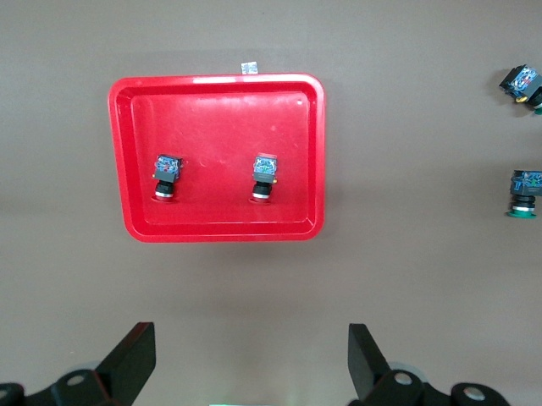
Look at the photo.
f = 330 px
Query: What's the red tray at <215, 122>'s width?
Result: I'd say 0.33 m.
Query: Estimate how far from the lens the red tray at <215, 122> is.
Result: Looks like 0.53 m.
